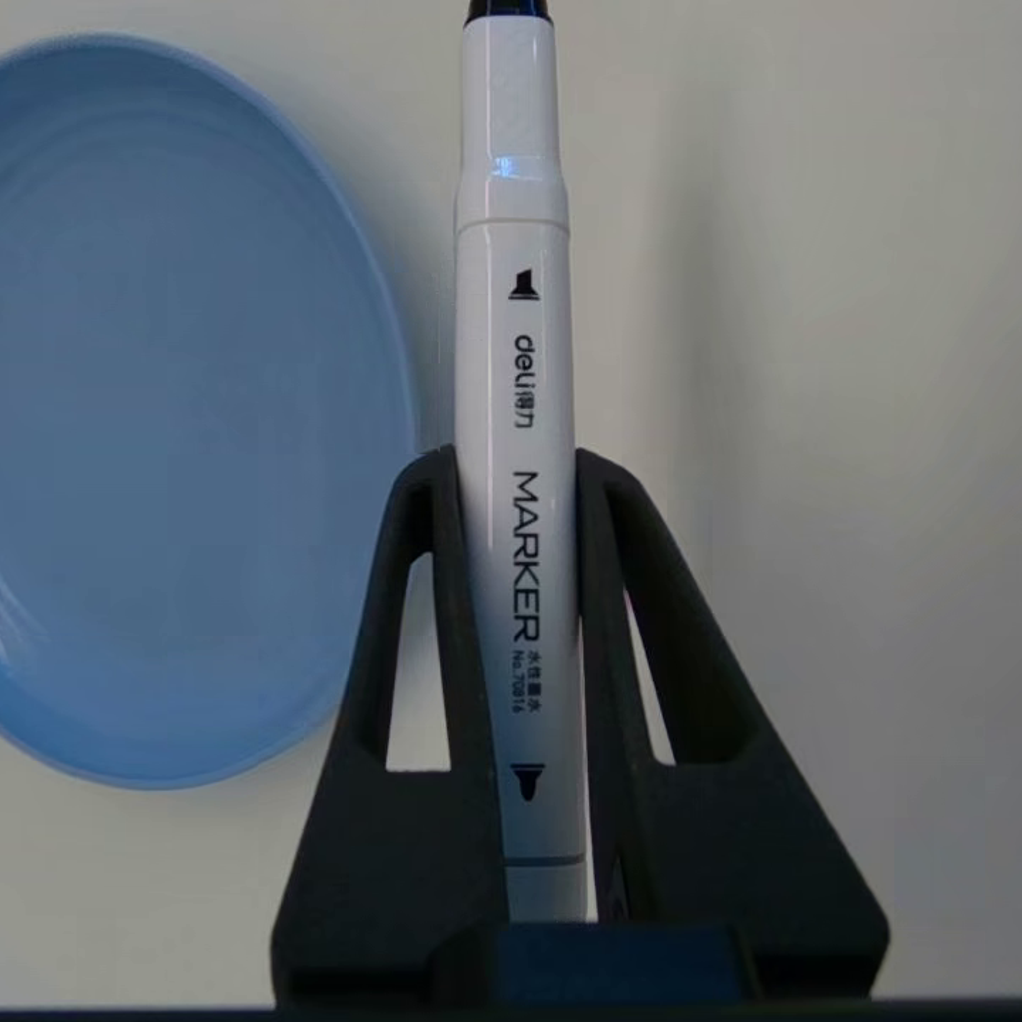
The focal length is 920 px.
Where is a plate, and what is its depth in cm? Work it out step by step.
Location: (128, 395)
Edges: (13, 741), (223, 73)
Apparent size = sqrt((223 - 13)^2 + (741 - 73)^2) = 700 px
Physical size ≈ 20.0 cm
Distance from the camera = focal length * physical size / apparent size = 920 * 20.0 / 700 = 26.3 cm
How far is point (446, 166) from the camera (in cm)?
22.9
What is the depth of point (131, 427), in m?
0.276
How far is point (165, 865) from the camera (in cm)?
31.1
